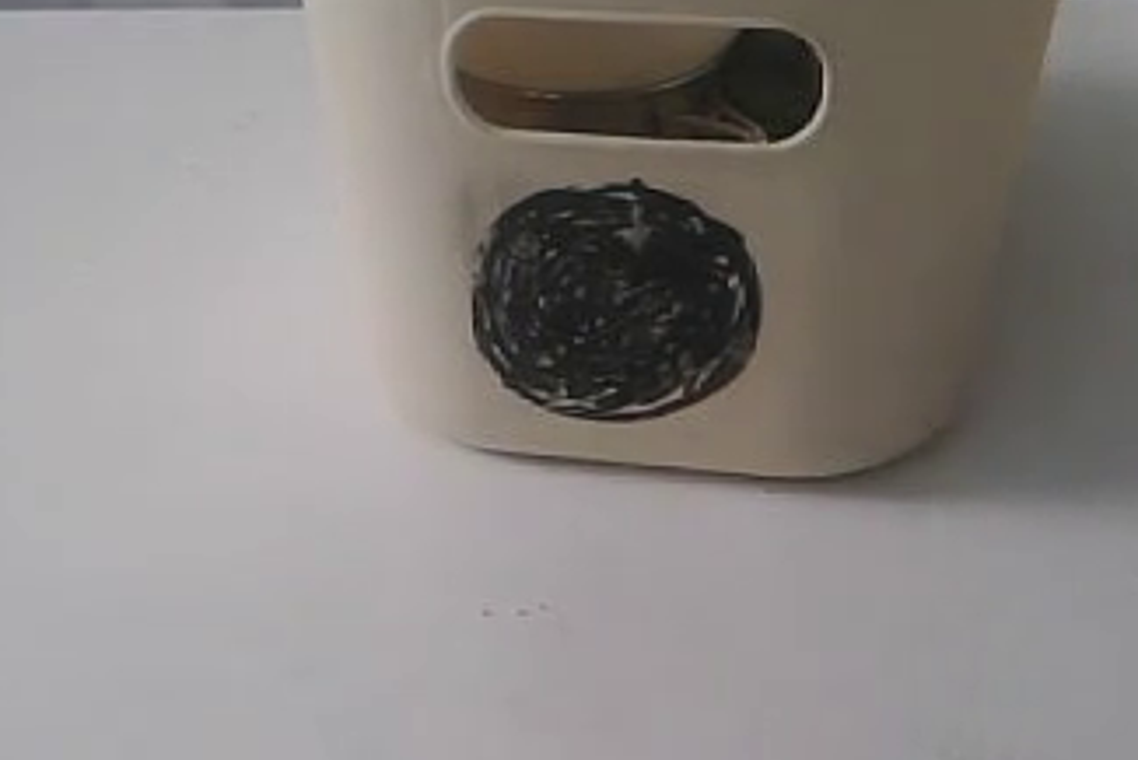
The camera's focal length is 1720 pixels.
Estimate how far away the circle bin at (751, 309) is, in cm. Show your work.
Real size ≈ 15.1 cm
Edges: (334, 143), (1024, 143)
Size in pixels = 1024 − 334 = 690 px
Distance = focal length × real size / size in pixels = 1720 × 15.1 / 690 = 37.6 cm
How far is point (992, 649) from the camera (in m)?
0.372
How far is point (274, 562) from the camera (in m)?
0.408
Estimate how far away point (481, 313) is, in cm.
40.3
